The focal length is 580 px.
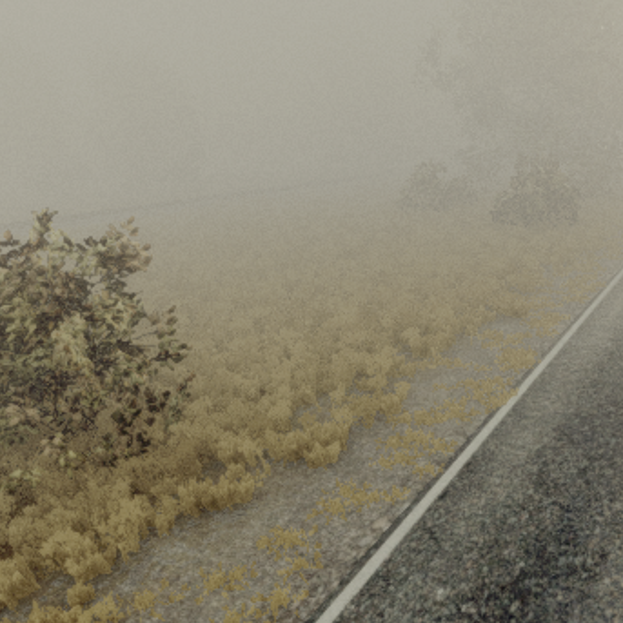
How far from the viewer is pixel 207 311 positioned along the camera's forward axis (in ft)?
57.3

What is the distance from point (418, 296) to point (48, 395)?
10.7 metres

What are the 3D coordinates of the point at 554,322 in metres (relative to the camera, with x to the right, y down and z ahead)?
(6.10, 0.25, 13.88)

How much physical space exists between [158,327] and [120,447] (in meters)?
2.07

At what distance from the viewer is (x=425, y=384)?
11354mm

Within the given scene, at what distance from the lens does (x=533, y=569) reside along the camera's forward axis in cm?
557

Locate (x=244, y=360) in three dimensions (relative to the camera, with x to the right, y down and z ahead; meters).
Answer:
(-1.41, 1.15, 13.38)

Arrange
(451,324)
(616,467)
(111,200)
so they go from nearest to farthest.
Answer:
(616,467) < (451,324) < (111,200)

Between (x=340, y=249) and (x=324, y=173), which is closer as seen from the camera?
(x=340, y=249)

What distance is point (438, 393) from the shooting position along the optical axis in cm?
1086

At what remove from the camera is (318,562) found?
642 centimetres

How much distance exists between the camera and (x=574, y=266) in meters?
19.7

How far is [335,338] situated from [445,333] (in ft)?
8.99

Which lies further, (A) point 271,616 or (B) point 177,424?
(B) point 177,424

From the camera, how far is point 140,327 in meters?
16.8

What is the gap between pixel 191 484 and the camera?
805 cm

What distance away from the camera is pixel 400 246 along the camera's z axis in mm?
24607

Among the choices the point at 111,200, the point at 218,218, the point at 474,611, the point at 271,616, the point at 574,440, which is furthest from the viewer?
the point at 111,200

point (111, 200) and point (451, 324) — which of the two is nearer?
point (451, 324)
